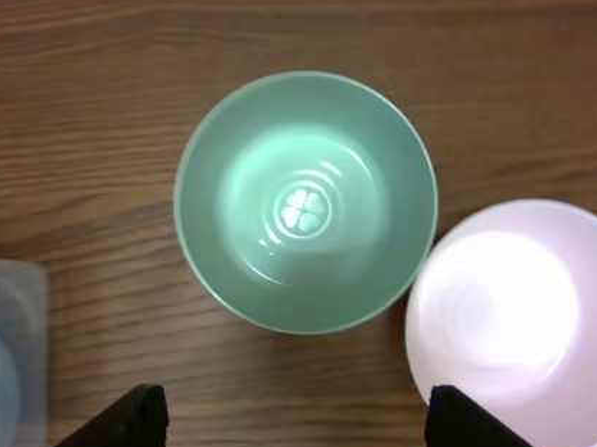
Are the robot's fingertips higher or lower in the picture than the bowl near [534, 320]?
Lower
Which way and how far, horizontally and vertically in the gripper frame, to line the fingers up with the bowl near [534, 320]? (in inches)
Right by 5.3 inches, down by 2.9 inches
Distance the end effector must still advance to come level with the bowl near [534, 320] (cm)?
14.3 centimetres
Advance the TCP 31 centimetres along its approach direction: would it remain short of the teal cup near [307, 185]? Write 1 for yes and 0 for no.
0
